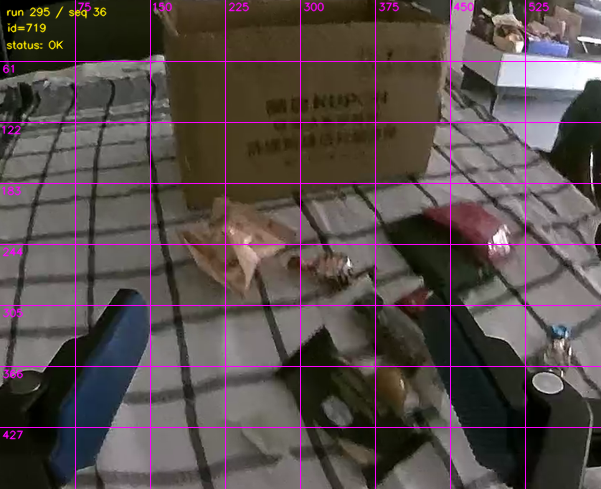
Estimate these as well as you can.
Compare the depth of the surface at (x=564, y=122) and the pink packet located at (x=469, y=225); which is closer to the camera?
the pink packet located at (x=469, y=225)
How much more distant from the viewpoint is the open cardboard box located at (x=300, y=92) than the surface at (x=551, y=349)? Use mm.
73 millimeters
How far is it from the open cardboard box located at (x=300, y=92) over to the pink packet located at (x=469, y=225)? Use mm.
163 millimeters
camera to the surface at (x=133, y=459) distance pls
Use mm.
201 millimeters
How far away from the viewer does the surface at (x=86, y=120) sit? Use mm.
491 millimeters
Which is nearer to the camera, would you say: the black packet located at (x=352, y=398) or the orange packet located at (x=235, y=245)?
the black packet
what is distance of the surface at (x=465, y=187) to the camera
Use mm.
399 millimeters
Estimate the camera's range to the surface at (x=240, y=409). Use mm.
231 millimeters
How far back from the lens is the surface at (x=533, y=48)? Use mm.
1990 millimeters
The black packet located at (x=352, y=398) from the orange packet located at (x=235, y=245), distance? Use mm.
124 millimeters
